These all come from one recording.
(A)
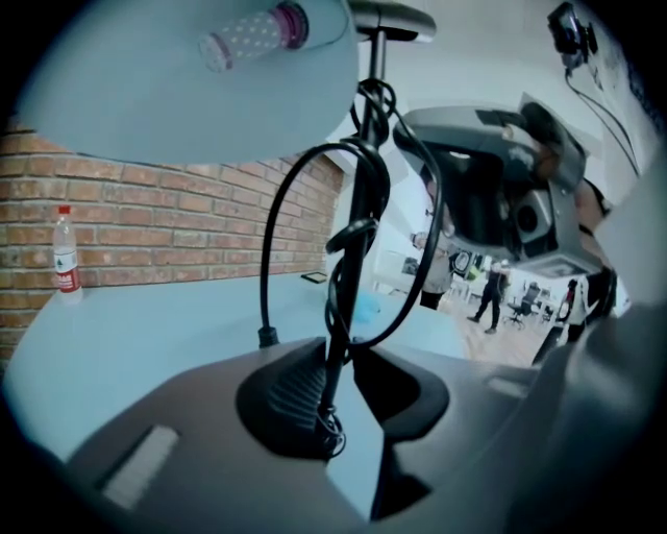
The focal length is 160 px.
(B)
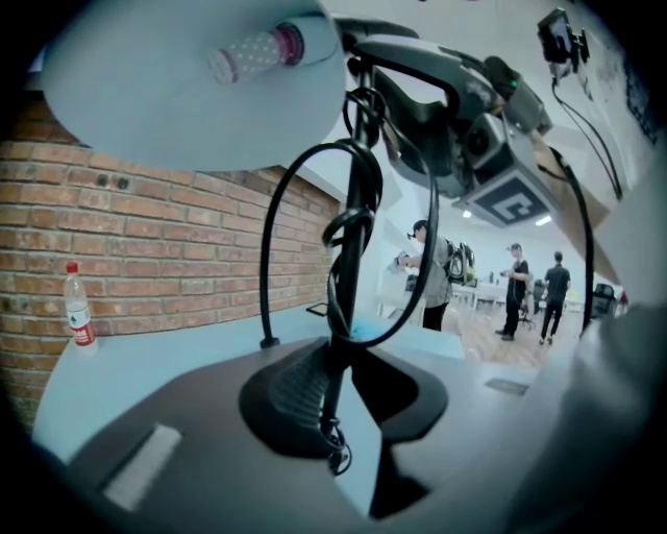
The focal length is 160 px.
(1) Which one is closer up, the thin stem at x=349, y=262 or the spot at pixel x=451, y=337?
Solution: thin stem at x=349, y=262
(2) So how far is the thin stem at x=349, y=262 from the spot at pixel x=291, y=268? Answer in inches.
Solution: 27.7
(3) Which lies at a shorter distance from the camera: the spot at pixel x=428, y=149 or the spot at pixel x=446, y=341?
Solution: spot at pixel x=428, y=149
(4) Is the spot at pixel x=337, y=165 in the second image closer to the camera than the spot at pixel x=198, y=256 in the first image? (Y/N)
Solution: N.
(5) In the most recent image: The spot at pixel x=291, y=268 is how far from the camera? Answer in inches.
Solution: 30.1
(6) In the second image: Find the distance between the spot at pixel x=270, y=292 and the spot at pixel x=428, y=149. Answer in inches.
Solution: 28.4
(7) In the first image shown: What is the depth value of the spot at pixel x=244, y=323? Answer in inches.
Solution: 12.8
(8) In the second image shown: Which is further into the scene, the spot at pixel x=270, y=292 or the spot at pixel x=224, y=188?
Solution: spot at pixel x=270, y=292
